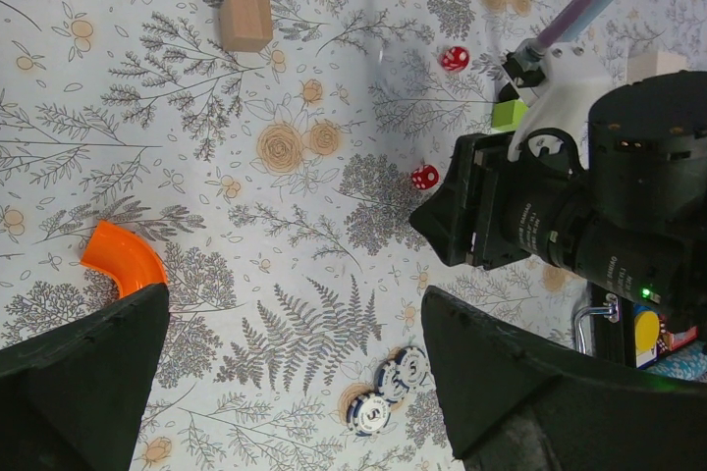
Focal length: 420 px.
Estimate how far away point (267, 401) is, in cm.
34.9
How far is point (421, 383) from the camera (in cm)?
41.6
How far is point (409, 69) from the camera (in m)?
0.386
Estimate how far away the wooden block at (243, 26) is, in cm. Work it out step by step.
True span ≈ 3.6 cm
Endpoints: (221, 26), (271, 26)
Apparent span = 271 − 221 = 50 px
Depth = focal length × true span / apparent span = 420 × 3.6 / 50 = 30.2 cm
